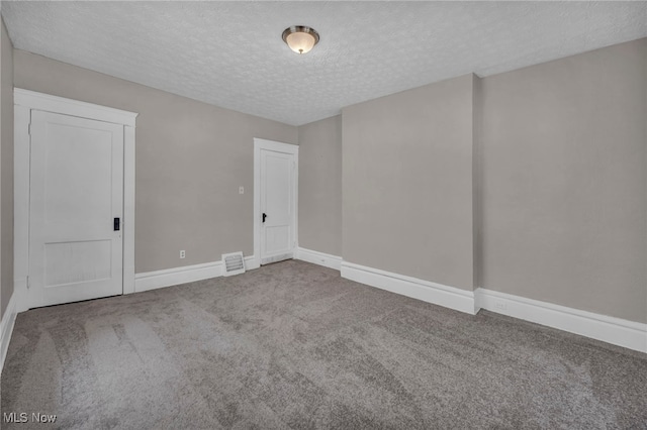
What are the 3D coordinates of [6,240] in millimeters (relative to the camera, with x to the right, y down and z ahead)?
(-3037, 247, 2588)

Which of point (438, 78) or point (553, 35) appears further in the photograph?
point (438, 78)

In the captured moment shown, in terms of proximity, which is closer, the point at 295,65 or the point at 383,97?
the point at 295,65

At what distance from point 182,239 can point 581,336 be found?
5.00 m

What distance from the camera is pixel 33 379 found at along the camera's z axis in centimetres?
192

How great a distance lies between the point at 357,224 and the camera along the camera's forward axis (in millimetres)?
4391

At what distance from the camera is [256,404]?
173 cm

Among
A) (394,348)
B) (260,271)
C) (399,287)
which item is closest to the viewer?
(394,348)

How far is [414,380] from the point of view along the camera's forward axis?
6.54 feet

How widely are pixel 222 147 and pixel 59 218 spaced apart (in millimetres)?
2308

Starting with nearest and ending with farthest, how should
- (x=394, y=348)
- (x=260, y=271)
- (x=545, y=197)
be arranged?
1. (x=394, y=348)
2. (x=545, y=197)
3. (x=260, y=271)

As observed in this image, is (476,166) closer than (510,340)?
No

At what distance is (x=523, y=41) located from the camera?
2.57 metres

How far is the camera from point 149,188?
3.79 metres

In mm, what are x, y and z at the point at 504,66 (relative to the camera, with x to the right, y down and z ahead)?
(2030, -1668, 3021)

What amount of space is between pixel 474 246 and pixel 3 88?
5.00m

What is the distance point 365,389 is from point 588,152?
10.1ft

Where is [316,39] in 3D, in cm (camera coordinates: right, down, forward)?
(-6, -166, 256)

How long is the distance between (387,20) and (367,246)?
291 cm

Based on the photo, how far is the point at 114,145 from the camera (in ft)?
11.5

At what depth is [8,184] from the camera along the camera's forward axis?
2611 mm

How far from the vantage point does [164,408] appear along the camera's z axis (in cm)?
168

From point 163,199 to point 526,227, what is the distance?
15.5 ft
